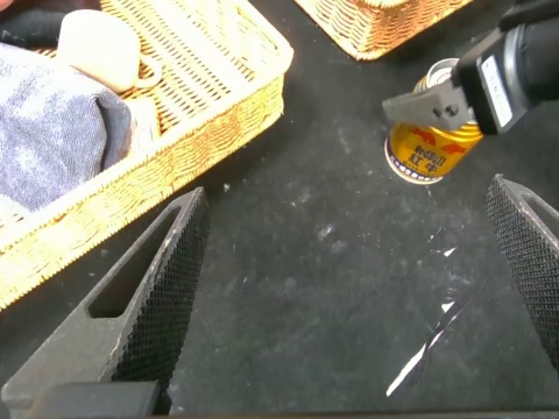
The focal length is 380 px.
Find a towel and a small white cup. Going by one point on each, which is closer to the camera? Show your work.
Towel: pixel (41, 121), depth ≈ 23.3 cm
Small white cup: pixel (98, 40), depth ≈ 28.4 cm
Depths: 23.3 < 28.4
Answer: towel
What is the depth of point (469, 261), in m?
0.32
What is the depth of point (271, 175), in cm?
32.4
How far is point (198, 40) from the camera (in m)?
0.36
